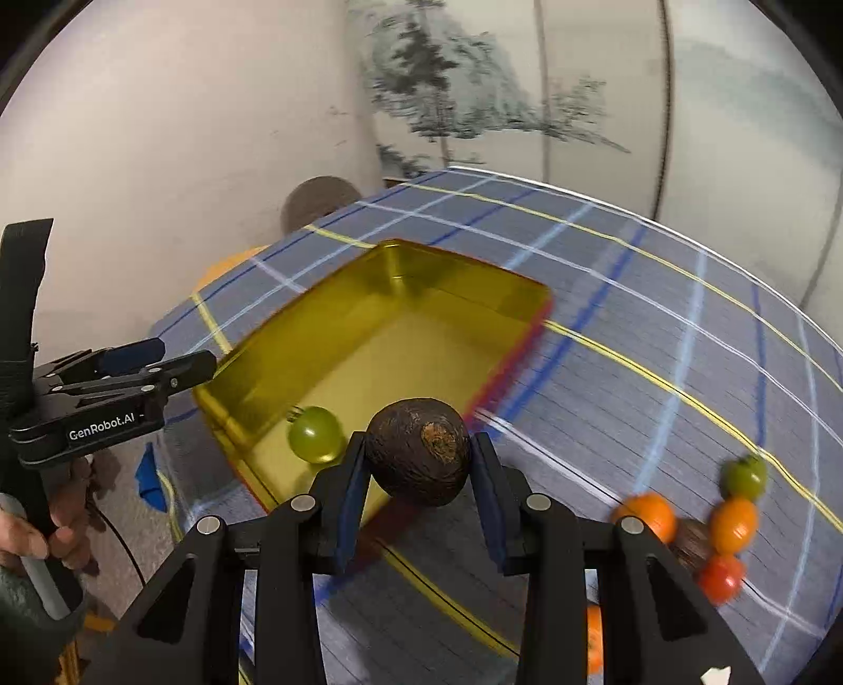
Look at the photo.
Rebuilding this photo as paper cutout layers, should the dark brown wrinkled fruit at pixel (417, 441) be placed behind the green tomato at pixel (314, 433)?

No

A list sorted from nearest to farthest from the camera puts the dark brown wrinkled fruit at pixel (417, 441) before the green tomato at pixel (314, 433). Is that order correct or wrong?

Correct

